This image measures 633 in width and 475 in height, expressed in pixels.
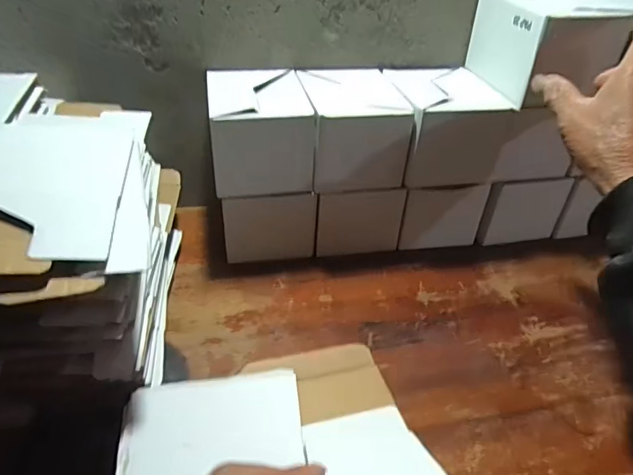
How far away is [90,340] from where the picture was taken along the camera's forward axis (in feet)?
1.076

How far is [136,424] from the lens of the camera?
313 millimetres

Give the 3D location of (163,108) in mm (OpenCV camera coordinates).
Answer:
(-167, -140, 521)

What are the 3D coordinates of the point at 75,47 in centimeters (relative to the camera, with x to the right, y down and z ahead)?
(-23.8, -18.7, 47.2)

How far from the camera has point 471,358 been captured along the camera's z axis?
1.391 ft

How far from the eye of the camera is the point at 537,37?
418 mm

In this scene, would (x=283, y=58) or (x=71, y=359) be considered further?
(x=283, y=58)

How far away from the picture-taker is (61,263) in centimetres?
27.7

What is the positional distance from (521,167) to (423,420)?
280 mm

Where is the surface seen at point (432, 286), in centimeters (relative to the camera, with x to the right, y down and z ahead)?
(12.0, 5.1, 49.6)

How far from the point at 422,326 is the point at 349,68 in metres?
0.287

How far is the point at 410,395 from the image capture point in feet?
1.267

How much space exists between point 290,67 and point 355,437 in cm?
37.3

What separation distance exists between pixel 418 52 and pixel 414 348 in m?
0.321

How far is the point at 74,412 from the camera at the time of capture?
0.346 meters

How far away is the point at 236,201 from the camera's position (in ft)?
1.545

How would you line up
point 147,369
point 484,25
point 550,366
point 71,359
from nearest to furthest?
point 71,359
point 147,369
point 550,366
point 484,25

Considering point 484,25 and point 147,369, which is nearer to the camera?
point 147,369

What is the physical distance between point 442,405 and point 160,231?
28.8 centimetres

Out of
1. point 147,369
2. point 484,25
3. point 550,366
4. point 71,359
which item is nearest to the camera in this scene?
point 71,359

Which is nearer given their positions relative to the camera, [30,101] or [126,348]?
[126,348]

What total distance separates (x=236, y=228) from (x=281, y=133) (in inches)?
4.39

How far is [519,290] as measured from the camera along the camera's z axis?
0.498 metres
